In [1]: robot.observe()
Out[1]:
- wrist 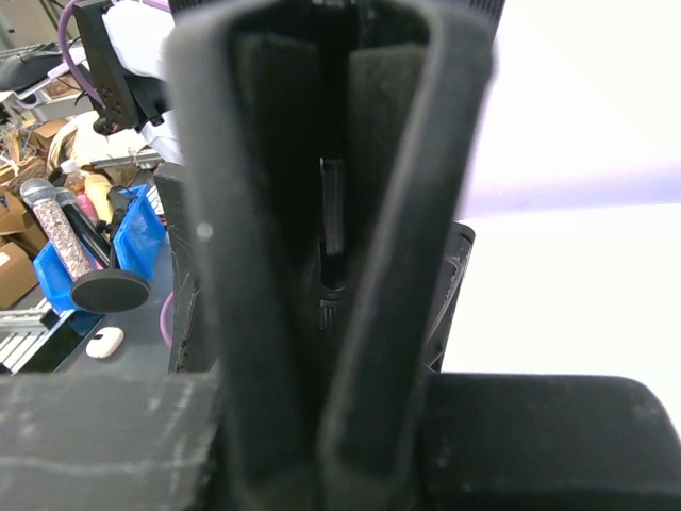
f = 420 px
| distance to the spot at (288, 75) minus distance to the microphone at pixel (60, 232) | -665 mm |
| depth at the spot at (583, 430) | 31 mm |
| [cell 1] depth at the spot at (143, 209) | 816 mm |
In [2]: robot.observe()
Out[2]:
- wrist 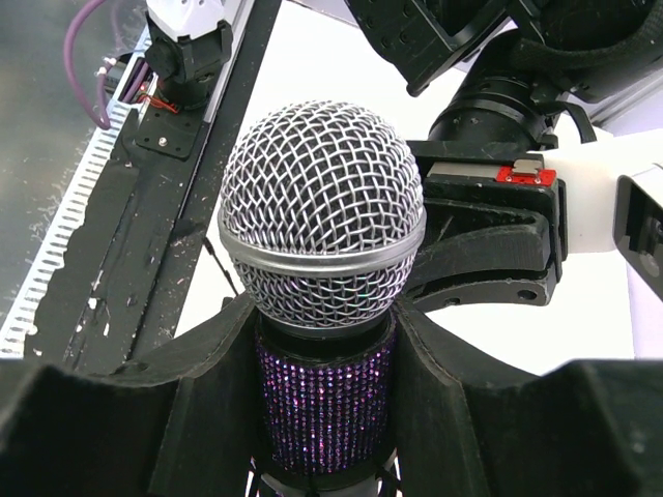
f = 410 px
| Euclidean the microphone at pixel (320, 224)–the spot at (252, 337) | 47 mm |
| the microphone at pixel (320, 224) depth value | 83 mm |
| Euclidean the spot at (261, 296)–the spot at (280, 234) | 20 mm |
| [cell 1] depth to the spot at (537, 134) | 673 mm |
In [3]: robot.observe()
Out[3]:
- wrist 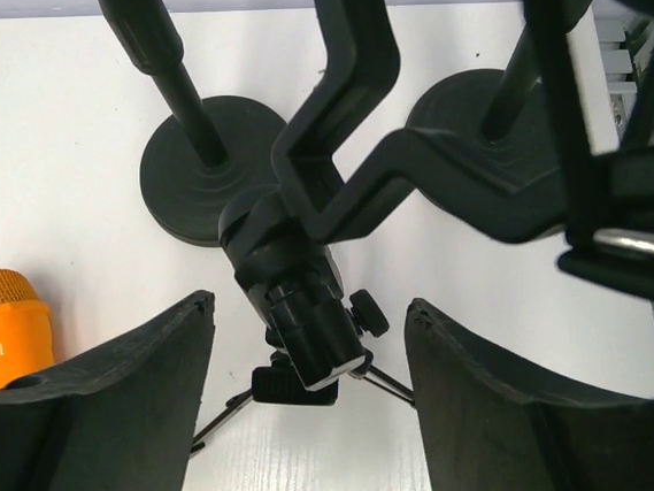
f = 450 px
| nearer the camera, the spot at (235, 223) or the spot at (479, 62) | the spot at (235, 223) |
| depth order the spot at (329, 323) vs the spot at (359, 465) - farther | the spot at (359, 465) |
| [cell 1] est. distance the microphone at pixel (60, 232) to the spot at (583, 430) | 867 mm |
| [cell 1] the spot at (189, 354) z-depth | 206 mm |
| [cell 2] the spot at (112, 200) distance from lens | 489 mm |
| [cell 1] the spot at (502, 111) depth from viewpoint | 658 mm |
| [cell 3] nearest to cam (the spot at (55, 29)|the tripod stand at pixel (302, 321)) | the tripod stand at pixel (302, 321) |
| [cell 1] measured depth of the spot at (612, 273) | 565 mm |
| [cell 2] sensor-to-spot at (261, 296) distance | 96 mm |
